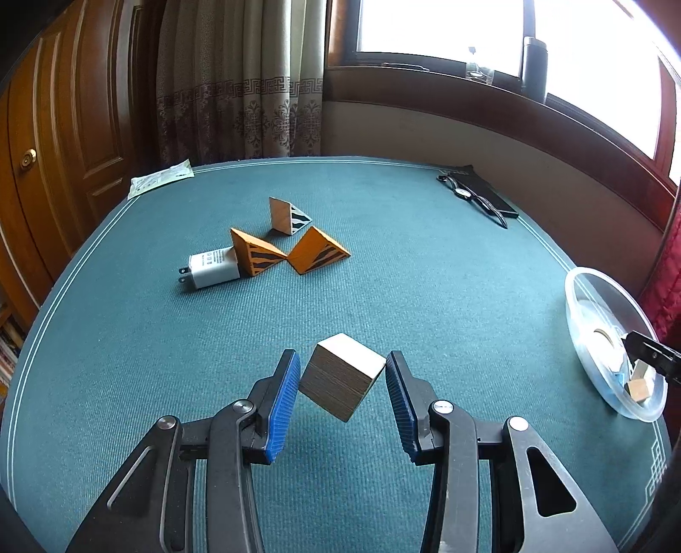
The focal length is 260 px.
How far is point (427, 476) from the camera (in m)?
0.12
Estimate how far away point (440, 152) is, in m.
0.57
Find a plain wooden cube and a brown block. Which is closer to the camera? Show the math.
Plain wooden cube: at (344, 369), depth ≈ 10.9 cm
Brown block: at (318, 250), depth ≈ 23.4 cm
Compare the depths: 10.9 < 23.4
Closer: plain wooden cube
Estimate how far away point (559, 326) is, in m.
0.21
